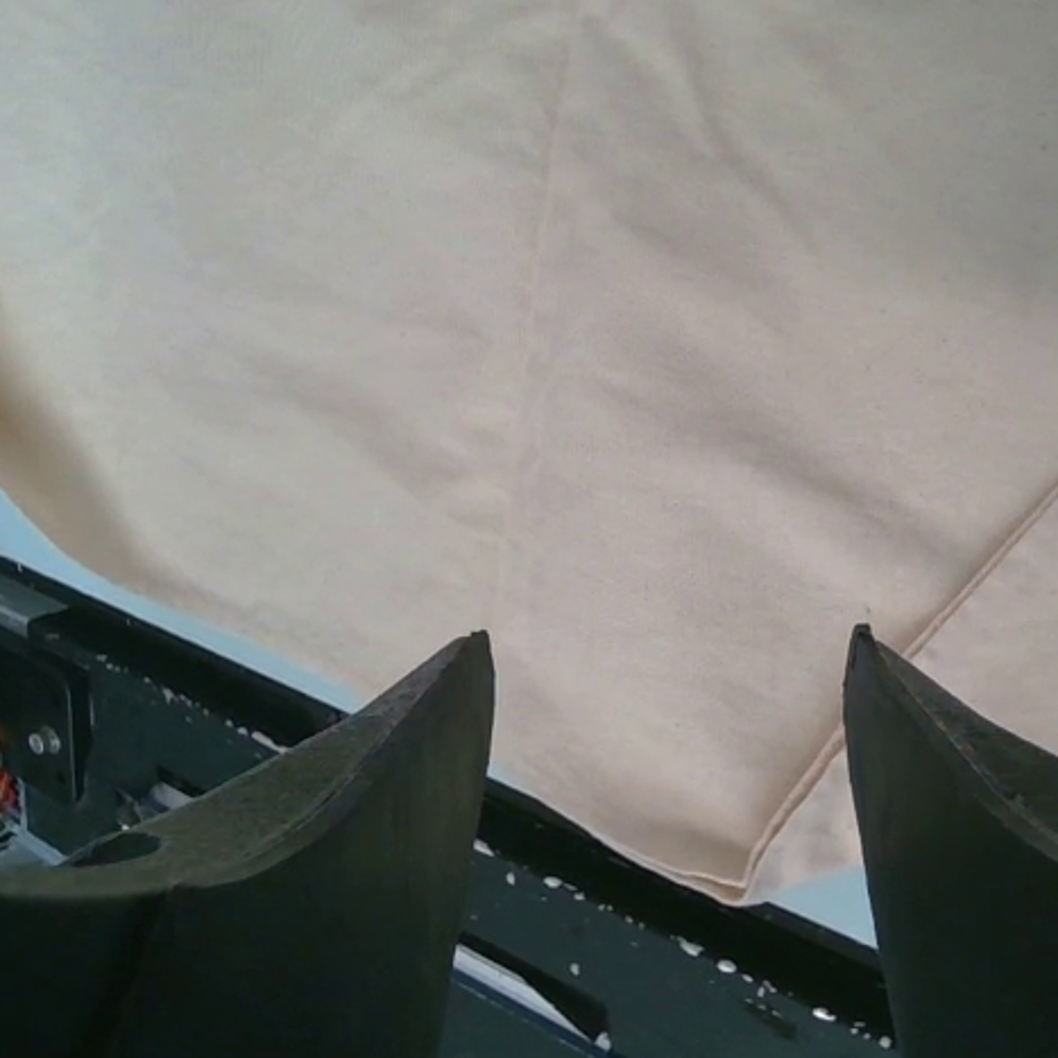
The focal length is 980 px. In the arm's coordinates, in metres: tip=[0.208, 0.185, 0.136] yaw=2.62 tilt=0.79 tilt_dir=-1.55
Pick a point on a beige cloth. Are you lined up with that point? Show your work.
Beige cloth: at (592, 327)
Where the gripper would land if lowered vertically: (885, 510)
Offset right in the picture ≈ -0.086 m
Offset up in the picture ≈ 0.046 m
Picture right, in the arm's axes = (cos(yaw), sin(yaw)) = (cos(2.62), sin(2.62)) = (-0.867, 0.498)
Picture up, in the arm's axes = (-sin(yaw), cos(yaw)) = (-0.498, -0.867)
Move = offset right * picture right + offset up * picture up = -0.086 * (-0.867, 0.498) + 0.046 * (-0.498, -0.867) = (0.052, -0.083) m
New position = tip + move = (0.208, 0.185) + (0.052, -0.083) = (0.260, 0.102) m
Distance to move = sqrt(0.052^2 + (-0.083)^2) = 0.098 m
Lined up (within 0.02 m)? 0.098 >= 0.02, so no
